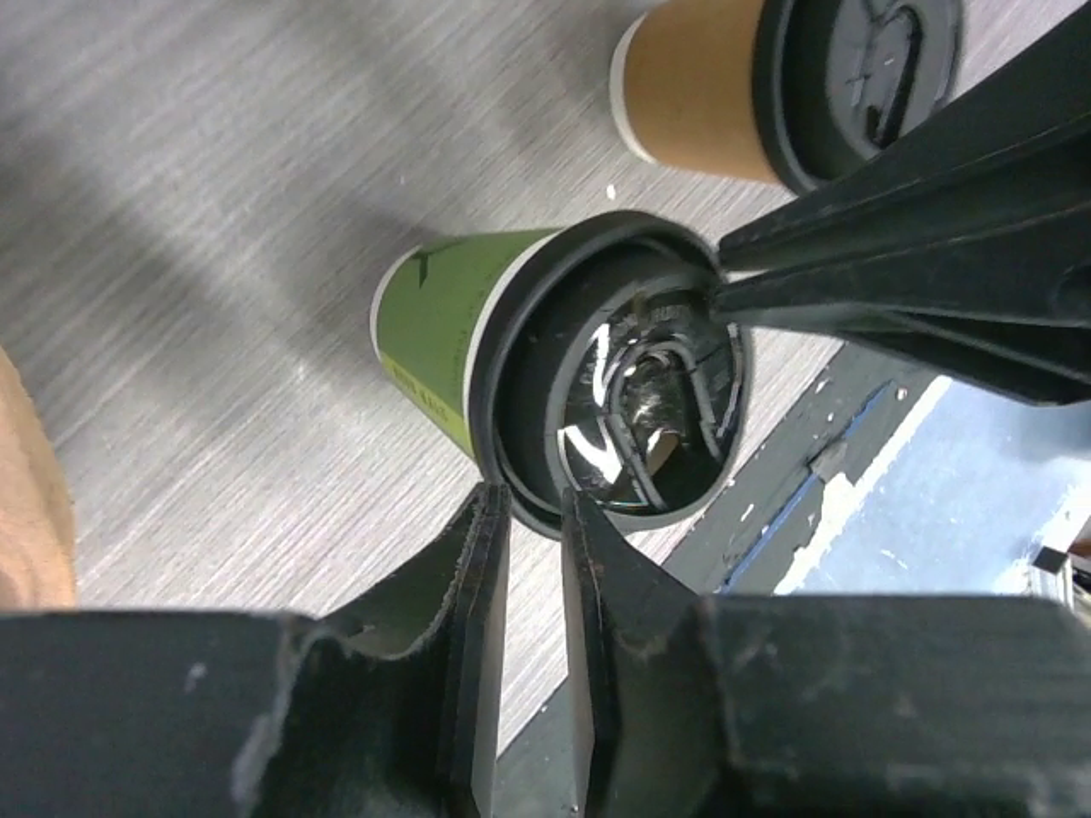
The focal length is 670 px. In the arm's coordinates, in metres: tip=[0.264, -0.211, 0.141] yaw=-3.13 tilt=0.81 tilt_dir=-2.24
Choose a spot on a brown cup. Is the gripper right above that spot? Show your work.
Brown cup: pixel (786, 92)
Spot straight below the gripper: (521, 488)
Error right in the image ≈ 0.111 m
Error up in the image ≈ 0.097 m
Image right, in the arm's axes = (cos(yaw), sin(yaw)) = (cos(-3.13), sin(-3.13)) = (-1.000, -0.012)
Image up, in the arm's axes = (-sin(yaw), cos(yaw)) = (0.012, -1.000)
Move = error right × image right + error up × image up = 0.111 × (-1.000, -0.012) + 0.097 × (0.012, -1.000) = (-0.110, -0.098) m
Goal = tip + move = (0.264, -0.211) + (-0.110, -0.098) = (0.154, -0.309) m
Distance to move = √((-0.110)² + (-0.098)²) = 0.147 m
Lined up (within 0.02 m)? 0.147 ≥ 0.02, so no
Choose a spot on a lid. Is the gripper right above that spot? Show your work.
Lid: pixel (849, 72)
Spot straight below the gripper: (521, 488)
Error right in the image ≈ 0.126 m
Error up in the image ≈ 0.103 m
Image right, in the arm's axes = (cos(yaw), sin(yaw)) = (cos(-3.13), sin(-3.13)) = (-1.000, -0.012)
Image up, in the arm's axes = (-sin(yaw), cos(yaw)) = (0.012, -1.000)
Move = error right × image right + error up × image up = 0.126 × (-1.000, -0.012) + 0.103 × (0.012, -1.000) = (-0.125, -0.105) m
Goal = tip + move = (0.264, -0.211) + (-0.125, -0.105) = (0.139, -0.316) m
Distance to move = √((-0.125)² + (-0.105)²) = 0.163 m
Lined up (within 0.02 m)? 0.163 ≥ 0.02, so no
